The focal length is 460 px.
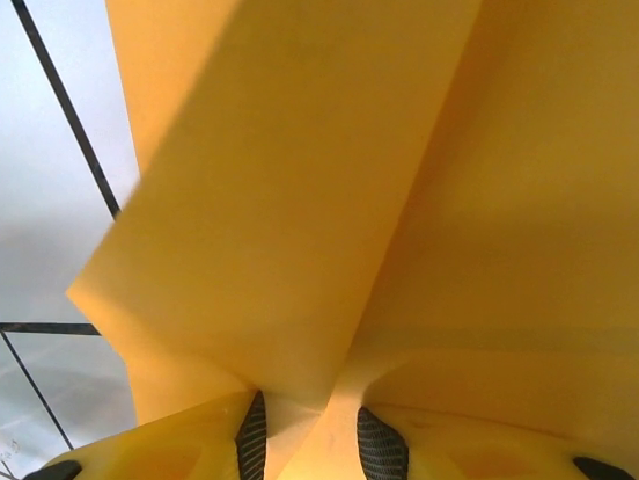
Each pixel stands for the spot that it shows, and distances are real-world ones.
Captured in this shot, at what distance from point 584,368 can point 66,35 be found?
0.326 ft

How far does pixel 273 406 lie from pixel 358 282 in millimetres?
41

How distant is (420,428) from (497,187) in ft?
0.130

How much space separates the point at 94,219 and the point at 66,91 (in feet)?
0.093

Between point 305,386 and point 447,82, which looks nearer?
point 447,82

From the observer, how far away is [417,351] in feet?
0.243

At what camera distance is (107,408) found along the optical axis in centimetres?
14.6

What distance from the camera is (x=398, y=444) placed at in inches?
2.80

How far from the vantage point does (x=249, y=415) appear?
8.1 cm

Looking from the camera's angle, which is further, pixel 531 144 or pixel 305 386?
pixel 305 386

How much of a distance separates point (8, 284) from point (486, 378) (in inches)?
5.55

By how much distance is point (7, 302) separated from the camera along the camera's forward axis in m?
0.146

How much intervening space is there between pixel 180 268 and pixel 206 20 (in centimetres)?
4.8

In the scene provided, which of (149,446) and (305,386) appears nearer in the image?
(149,446)

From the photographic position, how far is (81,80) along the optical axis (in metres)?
0.084

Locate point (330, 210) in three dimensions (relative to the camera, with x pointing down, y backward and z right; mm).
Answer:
(-5, -71, 2)

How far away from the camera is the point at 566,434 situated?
6.7cm

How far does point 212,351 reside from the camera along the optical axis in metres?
0.099

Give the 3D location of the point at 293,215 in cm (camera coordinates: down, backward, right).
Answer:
(-0.4, -7.4, -0.4)

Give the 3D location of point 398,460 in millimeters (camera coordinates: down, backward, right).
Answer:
(35, -72, 13)

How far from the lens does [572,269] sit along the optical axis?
0.057 metres
